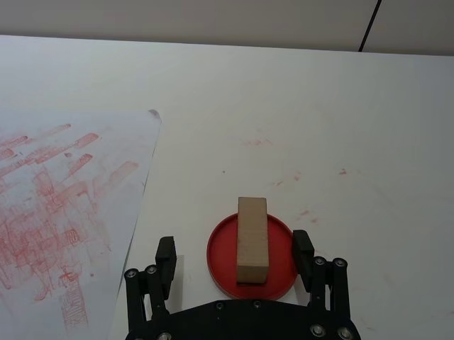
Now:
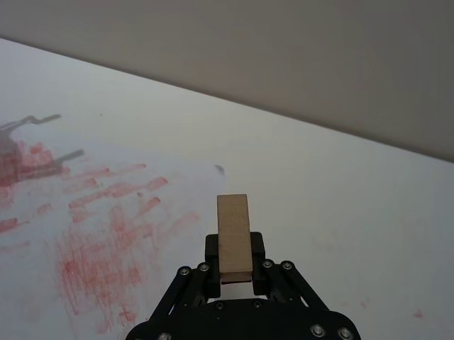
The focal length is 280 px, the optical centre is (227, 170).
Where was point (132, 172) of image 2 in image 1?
[54, 134]
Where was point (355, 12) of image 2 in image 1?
out of view
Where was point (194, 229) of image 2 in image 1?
[133, 177]
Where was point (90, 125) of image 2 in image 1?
out of view
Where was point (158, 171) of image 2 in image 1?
[85, 128]
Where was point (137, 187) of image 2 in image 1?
[63, 148]
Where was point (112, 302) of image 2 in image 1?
[50, 266]
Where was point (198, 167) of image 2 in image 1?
[130, 117]
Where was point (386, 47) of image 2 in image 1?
out of view
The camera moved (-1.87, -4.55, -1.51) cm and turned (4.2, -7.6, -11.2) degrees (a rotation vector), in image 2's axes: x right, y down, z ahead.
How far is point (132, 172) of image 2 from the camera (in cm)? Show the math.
Match in image 1: (54, 134)
Lens distortion: small
With the camera's turn undone = (54, 134) rotated by (-4.2, 7.6, 11.2) degrees = (110, 129)
Parallax in y = 129 − 172 = -43 px
Pixels from centre = 129 − 170 = -41 px
Depth = (focal length × move down − pixels from centre × move ahead) ÷ parallax = (280 × (-4.55) − (-41) × (-1.51)) ÷ (-43) = (-1274 − 61.91) ÷ (-43) = -1335.91 ÷ (-43) = 31.1 cm
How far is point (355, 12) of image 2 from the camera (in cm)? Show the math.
Match in image 1: out of view, so can't triangulate
Depth ≈ 27.7 cm
